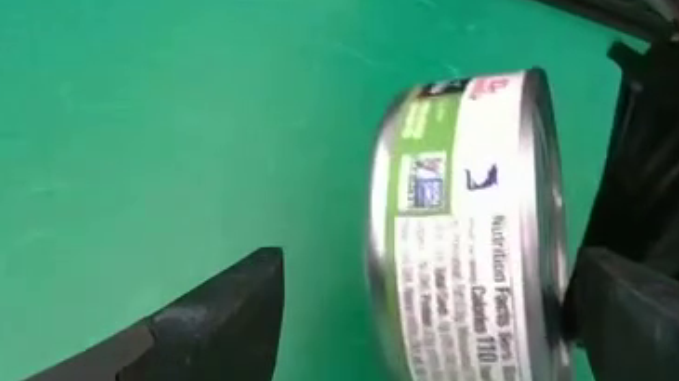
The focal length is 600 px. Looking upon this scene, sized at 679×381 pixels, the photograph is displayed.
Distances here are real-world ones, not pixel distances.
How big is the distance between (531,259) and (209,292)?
0.175ft

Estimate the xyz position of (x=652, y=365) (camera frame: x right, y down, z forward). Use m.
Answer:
(0.039, 0.022, 0.075)

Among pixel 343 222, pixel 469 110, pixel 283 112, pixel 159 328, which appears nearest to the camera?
pixel 159 328

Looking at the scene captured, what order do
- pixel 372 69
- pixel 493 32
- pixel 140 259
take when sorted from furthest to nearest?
pixel 493 32, pixel 372 69, pixel 140 259

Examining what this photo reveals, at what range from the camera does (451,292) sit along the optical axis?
0.351 feet

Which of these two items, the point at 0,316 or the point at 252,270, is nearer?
the point at 252,270

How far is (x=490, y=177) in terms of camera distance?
106 mm

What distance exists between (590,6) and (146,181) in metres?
0.28

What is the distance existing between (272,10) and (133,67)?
77 mm

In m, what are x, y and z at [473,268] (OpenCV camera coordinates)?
(0.023, 0.014, 0.105)

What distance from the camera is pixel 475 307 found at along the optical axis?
0.346 feet

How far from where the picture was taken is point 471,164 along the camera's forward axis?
108 millimetres

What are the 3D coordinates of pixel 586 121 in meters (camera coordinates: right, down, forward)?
(0.115, -0.032, 0.274)

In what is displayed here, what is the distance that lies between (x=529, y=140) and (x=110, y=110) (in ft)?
0.49

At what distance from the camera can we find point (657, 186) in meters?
0.14

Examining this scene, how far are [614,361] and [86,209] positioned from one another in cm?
14.5

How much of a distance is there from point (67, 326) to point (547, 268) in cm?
11.4

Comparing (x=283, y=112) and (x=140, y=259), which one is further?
(x=283, y=112)

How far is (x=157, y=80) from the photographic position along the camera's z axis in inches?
8.63

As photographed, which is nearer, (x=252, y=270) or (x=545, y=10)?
(x=252, y=270)

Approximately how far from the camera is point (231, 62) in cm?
23.8

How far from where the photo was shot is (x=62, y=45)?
8.66 inches

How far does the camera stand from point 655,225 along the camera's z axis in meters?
0.14
